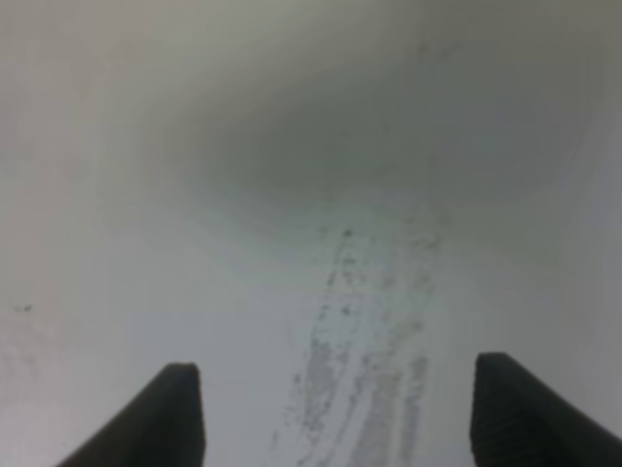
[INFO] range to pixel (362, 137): 218 mm
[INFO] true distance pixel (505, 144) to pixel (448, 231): 40 mm
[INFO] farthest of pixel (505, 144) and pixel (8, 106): pixel (505, 144)
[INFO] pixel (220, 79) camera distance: 207 mm
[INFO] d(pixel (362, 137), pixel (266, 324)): 77 mm
